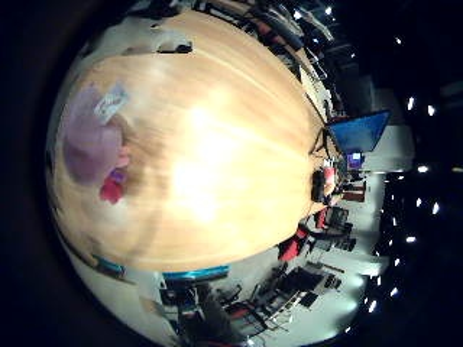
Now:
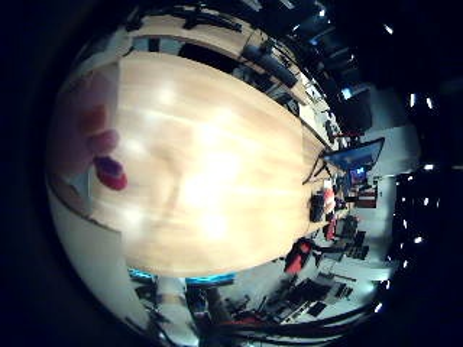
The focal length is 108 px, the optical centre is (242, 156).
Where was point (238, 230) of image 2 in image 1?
[237, 197]
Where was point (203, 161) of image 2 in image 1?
[193, 84]
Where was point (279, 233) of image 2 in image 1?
[287, 208]
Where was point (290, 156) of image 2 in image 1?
[296, 116]
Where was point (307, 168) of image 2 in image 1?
[309, 139]
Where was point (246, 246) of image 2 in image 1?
[248, 224]
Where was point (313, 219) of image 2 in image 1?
[315, 197]
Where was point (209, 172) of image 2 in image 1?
[199, 100]
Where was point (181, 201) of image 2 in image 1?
[150, 136]
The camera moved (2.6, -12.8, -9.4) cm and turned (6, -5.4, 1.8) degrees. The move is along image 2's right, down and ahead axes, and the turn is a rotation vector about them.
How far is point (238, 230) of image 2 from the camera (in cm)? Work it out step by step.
Same point in image 1: (237, 197)
Lens distortion: too large to triangulate
Estimated depth ~ 30.3 cm
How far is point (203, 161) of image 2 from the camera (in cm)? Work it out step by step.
Same point in image 1: (193, 84)
Lens distortion: too large to triangulate
Estimated depth ~ 28.7 cm
